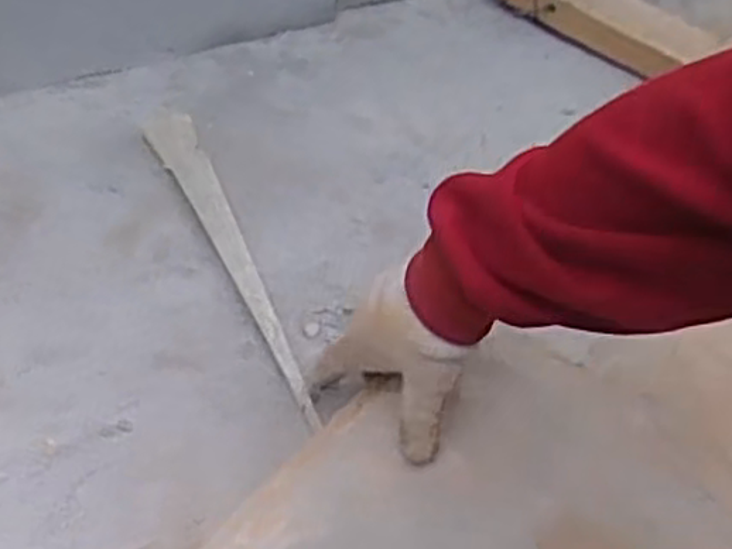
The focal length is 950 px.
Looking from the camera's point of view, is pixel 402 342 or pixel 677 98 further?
pixel 402 342

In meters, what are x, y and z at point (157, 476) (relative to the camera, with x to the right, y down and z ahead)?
(-0.141, 0.137, 0.633)

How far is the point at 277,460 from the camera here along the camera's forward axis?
646 mm

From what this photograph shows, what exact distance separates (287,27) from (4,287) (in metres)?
0.41

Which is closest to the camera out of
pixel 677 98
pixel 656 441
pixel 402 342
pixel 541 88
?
pixel 677 98

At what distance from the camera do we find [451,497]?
60.5 centimetres

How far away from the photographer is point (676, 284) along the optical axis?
1.529ft

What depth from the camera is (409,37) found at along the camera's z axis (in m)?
0.95

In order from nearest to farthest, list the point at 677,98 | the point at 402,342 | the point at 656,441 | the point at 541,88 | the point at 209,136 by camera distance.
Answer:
the point at 677,98, the point at 402,342, the point at 656,441, the point at 209,136, the point at 541,88

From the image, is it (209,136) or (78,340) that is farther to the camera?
(209,136)

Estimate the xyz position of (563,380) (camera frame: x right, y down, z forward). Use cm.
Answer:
(13.2, 7.2, 67.1)

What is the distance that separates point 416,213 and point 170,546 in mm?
345

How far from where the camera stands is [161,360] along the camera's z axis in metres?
0.69

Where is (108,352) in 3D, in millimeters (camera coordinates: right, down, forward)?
(-191, 58, 688)

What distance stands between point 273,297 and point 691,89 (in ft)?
1.25

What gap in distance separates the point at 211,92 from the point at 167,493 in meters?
0.39

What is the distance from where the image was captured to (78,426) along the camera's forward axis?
64.7 centimetres

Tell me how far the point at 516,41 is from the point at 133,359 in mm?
508

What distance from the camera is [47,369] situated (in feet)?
2.20

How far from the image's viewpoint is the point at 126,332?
70.2 centimetres

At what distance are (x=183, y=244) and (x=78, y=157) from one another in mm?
132

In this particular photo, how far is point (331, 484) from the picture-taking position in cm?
59.5
